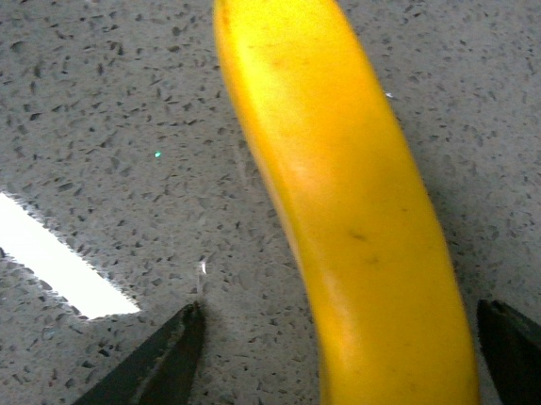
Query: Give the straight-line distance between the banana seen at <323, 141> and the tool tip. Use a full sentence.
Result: Measured from the fingertips, the banana seen at <323, 141> is 4.6 cm away.
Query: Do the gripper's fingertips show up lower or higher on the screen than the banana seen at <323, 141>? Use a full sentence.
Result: The gripper's fingertips are lower in the camera image.
